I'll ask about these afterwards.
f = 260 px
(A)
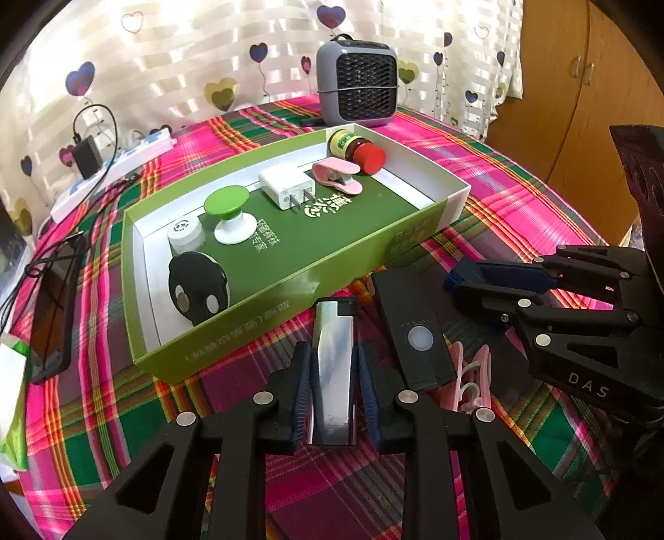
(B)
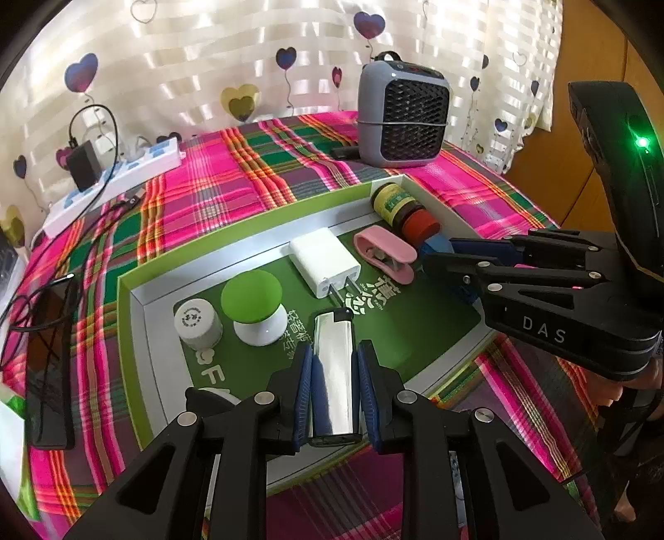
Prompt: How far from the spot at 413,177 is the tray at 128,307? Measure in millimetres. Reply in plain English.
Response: Estimated: 295 millimeters.

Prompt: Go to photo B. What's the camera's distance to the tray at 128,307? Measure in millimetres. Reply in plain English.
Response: Somewhere near 125 millimeters.

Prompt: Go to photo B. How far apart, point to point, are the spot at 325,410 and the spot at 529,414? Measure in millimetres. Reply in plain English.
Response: The distance is about 143 millimeters.

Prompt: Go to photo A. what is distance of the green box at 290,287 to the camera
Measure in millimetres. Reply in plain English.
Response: Around 116 millimeters.

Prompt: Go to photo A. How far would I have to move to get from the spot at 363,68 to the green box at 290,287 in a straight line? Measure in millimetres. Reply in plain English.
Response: Looks like 303 millimeters.

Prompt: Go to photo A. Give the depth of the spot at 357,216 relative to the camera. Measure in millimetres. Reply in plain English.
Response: Maybe 189 millimeters.

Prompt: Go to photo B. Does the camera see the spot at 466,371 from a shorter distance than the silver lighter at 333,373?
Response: no

